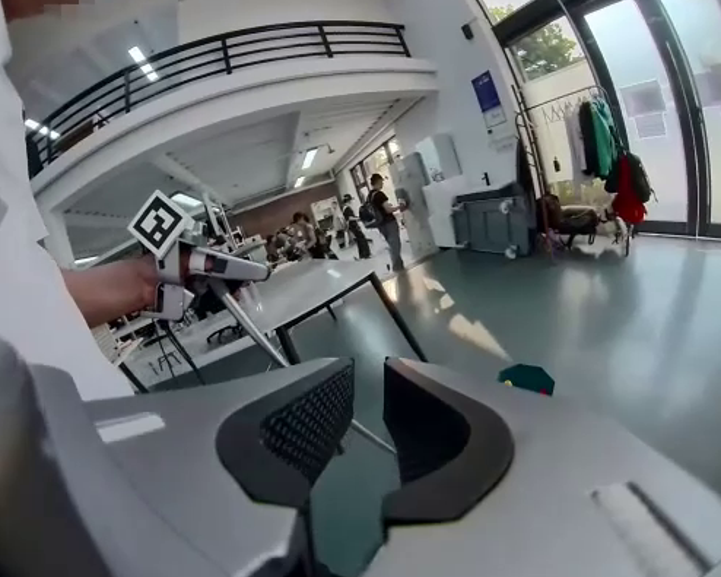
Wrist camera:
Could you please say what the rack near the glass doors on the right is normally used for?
Hanging clothes and bags
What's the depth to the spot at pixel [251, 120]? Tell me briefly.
Around 1.89 m.
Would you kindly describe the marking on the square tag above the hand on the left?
It has a black-and-white blocky pattern, like a fiducial marker, with a white border.
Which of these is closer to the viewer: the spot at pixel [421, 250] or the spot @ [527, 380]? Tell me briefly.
That's the spot @ [527, 380].
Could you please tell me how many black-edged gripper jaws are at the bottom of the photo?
Two jaws
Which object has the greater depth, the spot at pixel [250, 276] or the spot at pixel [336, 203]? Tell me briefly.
It would be the spot at pixel [336, 203].
